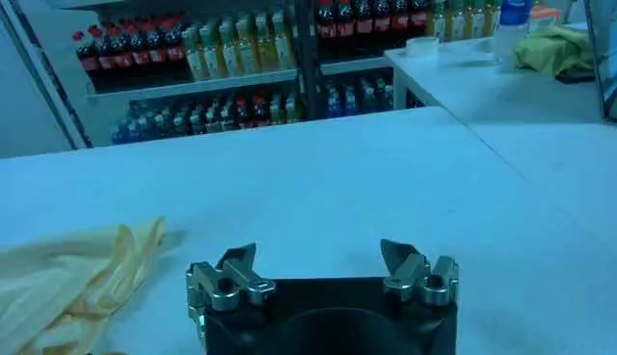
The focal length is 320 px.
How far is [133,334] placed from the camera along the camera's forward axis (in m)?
0.263

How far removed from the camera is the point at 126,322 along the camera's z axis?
0.271 m

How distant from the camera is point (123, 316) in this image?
27.5 cm

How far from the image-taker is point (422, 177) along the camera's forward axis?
444 millimetres

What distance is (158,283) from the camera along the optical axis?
314 millimetres

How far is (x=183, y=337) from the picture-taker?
261mm
